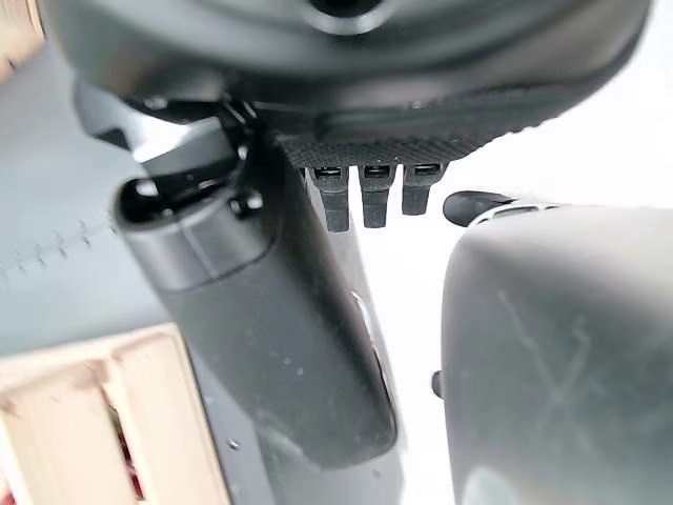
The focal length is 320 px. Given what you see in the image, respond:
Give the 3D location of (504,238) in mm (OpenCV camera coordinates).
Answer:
(46, -7, 87)

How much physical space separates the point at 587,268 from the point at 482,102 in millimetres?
44

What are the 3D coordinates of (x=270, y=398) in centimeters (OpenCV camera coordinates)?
(-1.4, 2.9, 6.8)

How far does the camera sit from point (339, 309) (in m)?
0.068

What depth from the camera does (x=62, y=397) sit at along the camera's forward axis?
0.722 feet

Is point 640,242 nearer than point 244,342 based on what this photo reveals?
No

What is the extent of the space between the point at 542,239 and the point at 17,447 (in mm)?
302

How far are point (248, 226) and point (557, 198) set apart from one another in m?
0.625

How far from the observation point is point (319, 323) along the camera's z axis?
6.4cm

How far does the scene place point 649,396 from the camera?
0.036 metres

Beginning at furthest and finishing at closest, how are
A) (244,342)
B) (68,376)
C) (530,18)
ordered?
(68,376), (244,342), (530,18)

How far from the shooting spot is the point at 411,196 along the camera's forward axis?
14.5 cm

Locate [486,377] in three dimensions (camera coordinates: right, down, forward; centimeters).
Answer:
(2.9, 2.2, 6.1)

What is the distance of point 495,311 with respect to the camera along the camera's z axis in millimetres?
64

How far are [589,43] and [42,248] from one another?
452 mm

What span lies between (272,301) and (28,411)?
0.835 feet

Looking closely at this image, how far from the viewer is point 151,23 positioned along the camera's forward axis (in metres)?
0.039

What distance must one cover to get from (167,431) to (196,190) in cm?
29.4

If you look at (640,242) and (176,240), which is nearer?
(176,240)

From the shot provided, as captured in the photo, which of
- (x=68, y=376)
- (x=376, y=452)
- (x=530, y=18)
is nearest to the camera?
(x=530, y=18)

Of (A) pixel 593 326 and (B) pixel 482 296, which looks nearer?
(A) pixel 593 326

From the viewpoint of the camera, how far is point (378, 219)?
17.6 centimetres

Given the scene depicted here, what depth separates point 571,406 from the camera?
0.044 meters
